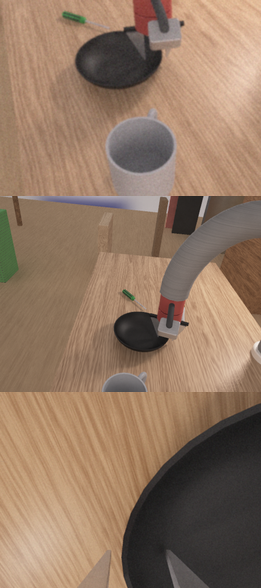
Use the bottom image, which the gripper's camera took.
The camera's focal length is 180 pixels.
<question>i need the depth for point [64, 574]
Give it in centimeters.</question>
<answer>14.7</answer>
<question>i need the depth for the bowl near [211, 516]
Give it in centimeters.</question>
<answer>12.2</answer>
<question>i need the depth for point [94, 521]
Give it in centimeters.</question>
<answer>12.9</answer>
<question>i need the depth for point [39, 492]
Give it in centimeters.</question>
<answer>12.1</answer>
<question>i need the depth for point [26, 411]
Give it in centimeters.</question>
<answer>10.3</answer>
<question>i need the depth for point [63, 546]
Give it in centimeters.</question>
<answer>13.7</answer>
